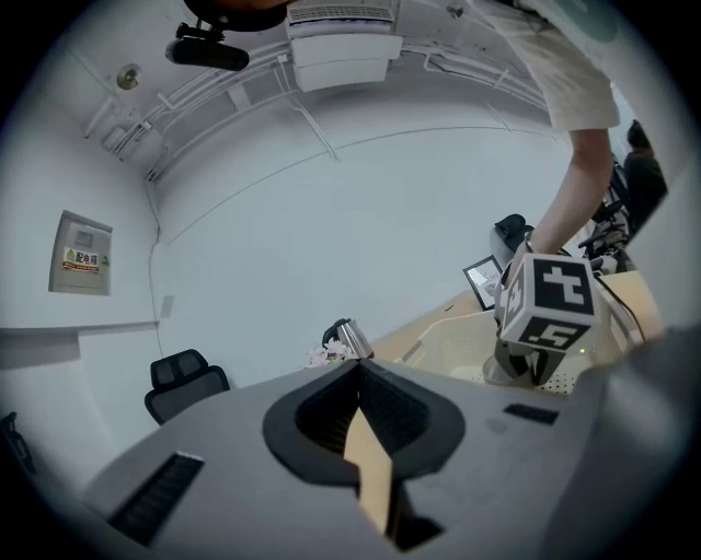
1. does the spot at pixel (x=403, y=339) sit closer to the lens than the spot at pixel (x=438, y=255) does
yes
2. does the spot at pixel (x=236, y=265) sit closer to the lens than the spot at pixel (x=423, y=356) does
no
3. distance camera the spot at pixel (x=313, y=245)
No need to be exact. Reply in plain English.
38 inches from the camera.
